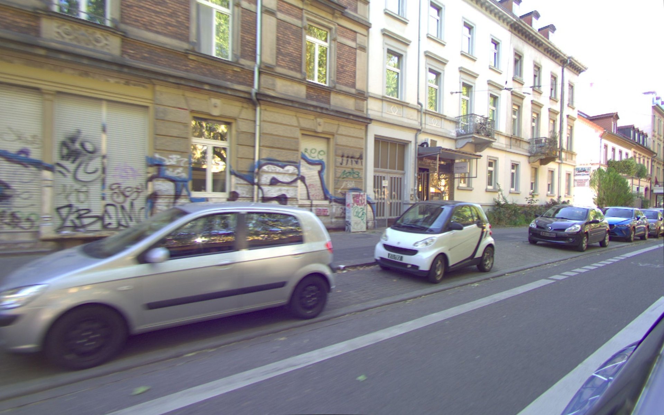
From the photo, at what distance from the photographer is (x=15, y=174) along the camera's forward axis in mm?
7723

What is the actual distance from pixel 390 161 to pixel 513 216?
949 cm

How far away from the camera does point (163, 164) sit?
932 centimetres

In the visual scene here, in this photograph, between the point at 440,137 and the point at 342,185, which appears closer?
the point at 342,185

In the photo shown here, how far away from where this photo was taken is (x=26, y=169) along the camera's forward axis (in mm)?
7858

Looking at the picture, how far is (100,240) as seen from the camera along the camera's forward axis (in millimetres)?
4029

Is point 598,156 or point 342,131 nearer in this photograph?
point 342,131

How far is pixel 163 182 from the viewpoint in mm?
9303

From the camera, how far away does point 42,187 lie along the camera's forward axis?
798 cm

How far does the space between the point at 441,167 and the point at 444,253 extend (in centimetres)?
1105

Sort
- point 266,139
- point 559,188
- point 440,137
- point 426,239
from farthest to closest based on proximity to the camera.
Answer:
point 559,188, point 440,137, point 266,139, point 426,239

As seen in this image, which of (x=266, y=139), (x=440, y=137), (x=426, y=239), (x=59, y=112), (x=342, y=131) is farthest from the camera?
(x=440, y=137)

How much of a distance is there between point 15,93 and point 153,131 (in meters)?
2.82

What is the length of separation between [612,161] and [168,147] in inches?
1582

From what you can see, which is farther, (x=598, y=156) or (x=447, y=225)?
(x=598, y=156)

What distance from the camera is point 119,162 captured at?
896 cm

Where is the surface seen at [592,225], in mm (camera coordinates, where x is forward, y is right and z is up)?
(11900, 9202, -726)

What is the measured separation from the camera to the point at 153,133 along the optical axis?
30.2 ft

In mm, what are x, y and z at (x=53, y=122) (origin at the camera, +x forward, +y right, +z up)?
(8077, -6462, 1838)

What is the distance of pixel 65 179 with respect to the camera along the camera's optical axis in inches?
326

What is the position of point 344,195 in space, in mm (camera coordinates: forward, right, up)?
(12936, 628, 306)

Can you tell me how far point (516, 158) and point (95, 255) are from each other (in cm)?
2346

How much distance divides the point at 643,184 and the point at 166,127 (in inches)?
1833
